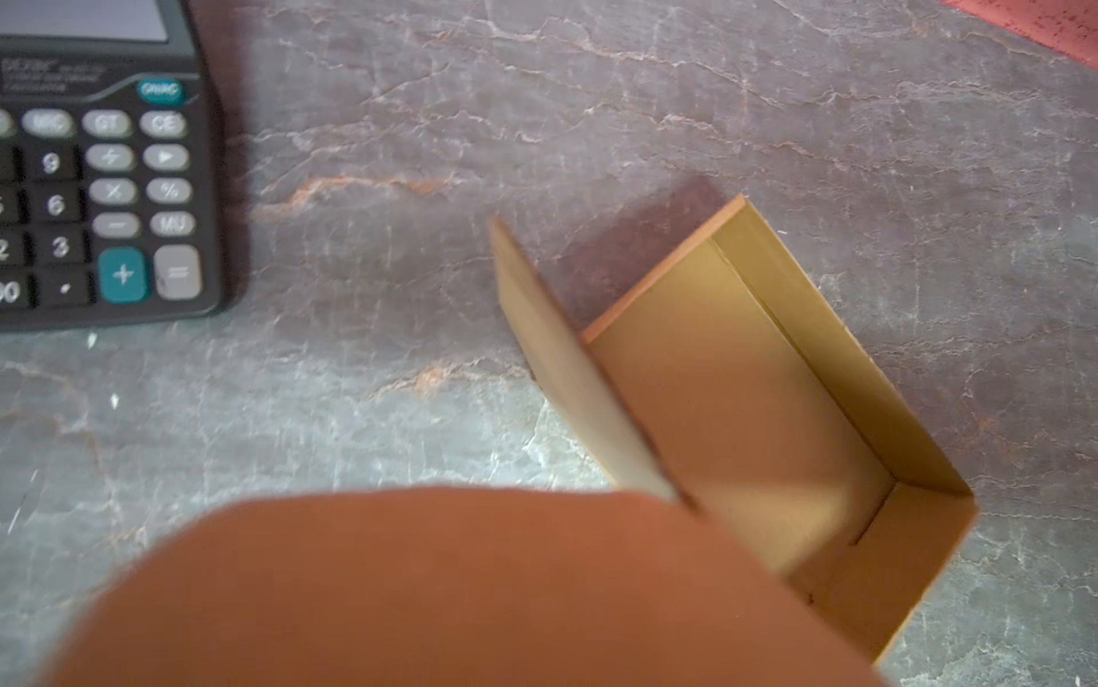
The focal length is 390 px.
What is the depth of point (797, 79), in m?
0.27
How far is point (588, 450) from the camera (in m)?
0.21
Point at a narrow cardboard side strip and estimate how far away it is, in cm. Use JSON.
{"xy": [871, 402], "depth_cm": 22.3}
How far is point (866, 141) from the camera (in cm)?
27.2
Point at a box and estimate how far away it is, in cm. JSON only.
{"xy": [722, 394], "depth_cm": 23.0}
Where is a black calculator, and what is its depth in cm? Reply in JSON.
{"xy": [112, 247], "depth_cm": 17.3}
